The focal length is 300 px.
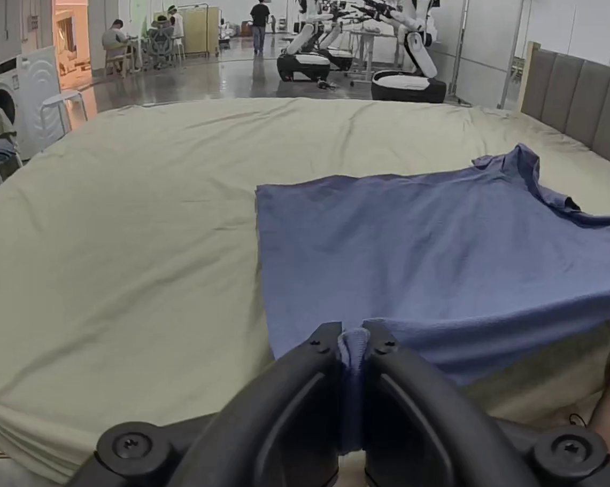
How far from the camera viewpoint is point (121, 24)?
4370 millimetres

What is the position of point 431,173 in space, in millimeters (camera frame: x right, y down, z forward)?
(255, -140, 567)

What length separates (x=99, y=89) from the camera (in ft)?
13.879

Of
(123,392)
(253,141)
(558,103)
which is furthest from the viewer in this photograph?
(558,103)

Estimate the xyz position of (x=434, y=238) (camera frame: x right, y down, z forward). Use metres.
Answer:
(0.170, -0.003, 0.377)

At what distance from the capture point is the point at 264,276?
0.341m

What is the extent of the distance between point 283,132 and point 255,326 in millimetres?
581

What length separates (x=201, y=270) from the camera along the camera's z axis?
14.32 inches

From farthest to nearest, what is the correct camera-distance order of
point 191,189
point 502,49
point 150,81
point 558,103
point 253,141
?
point 150,81
point 502,49
point 558,103
point 253,141
point 191,189

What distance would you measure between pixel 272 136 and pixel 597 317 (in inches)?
28.37

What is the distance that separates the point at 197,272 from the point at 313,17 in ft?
13.140

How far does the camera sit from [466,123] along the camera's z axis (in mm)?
906

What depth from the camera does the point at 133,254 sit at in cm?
38.1

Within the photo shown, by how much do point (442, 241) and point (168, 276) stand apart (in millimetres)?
351

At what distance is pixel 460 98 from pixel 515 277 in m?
3.679

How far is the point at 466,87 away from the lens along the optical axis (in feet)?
9.525

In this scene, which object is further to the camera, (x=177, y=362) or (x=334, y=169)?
(x=334, y=169)

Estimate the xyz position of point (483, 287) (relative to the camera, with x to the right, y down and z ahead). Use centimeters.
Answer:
(20.2, 5.8, 30.9)

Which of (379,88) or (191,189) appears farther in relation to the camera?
(379,88)

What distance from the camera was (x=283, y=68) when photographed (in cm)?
358.9

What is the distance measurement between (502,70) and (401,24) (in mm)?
1161

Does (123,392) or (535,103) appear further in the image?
(535,103)

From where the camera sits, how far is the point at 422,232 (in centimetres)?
38.2
